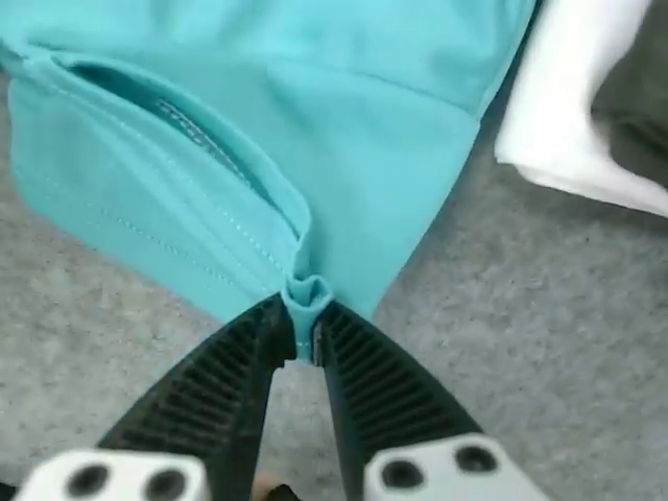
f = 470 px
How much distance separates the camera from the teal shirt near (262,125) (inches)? It's about 6.3in away.
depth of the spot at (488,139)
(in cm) It's roughly 16.3cm from the lens.
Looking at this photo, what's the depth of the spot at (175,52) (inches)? Somewhere near 6.0in.
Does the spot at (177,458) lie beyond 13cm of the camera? No.
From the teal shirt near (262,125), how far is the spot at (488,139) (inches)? Best guess: 3.0in.
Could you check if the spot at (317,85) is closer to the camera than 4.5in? No.
